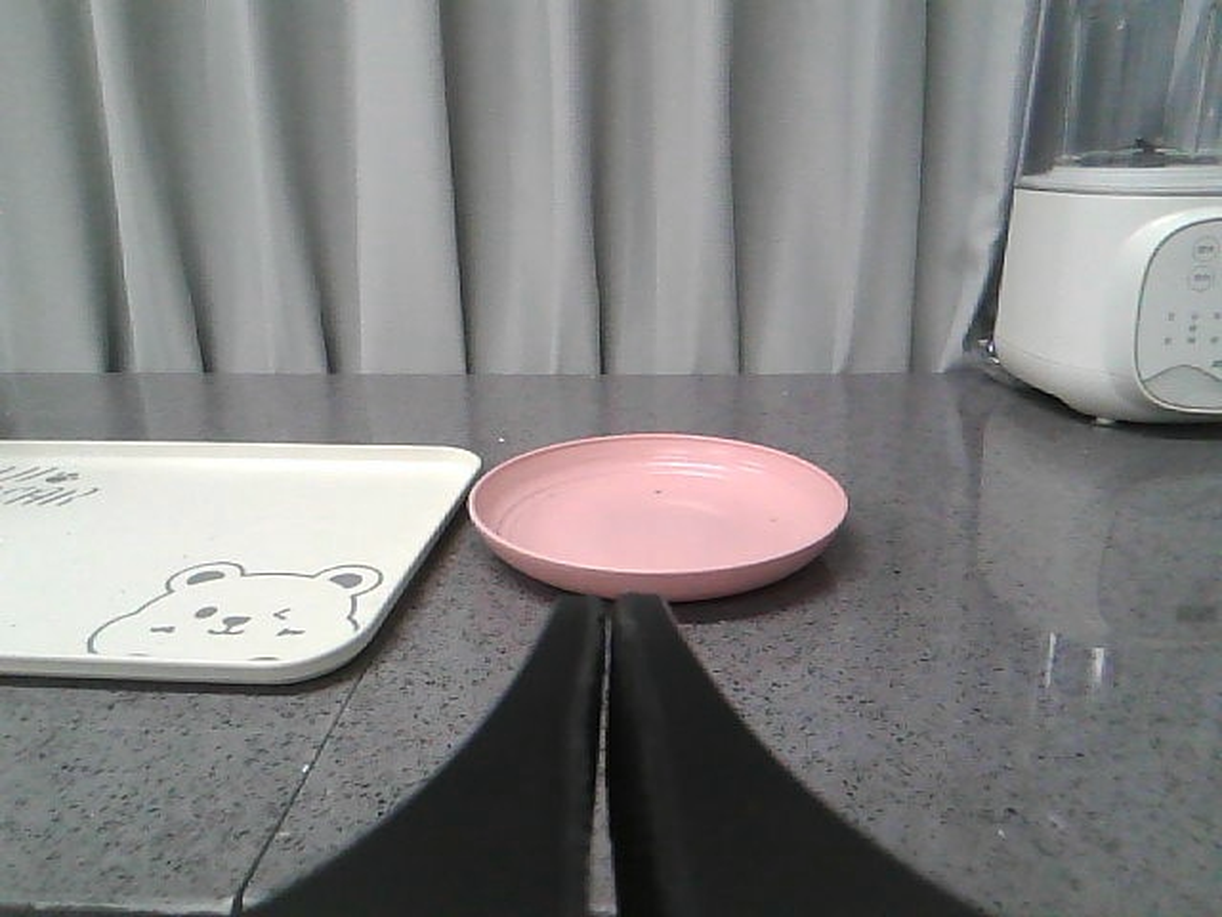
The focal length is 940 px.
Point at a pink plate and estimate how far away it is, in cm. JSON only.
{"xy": [676, 516], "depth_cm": 53.2}
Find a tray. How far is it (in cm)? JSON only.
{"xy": [180, 562], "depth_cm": 48.3}
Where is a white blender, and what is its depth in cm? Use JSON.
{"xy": [1110, 304], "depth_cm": 65.7}
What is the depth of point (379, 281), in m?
0.871
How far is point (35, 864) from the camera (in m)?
0.291
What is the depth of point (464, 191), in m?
0.856
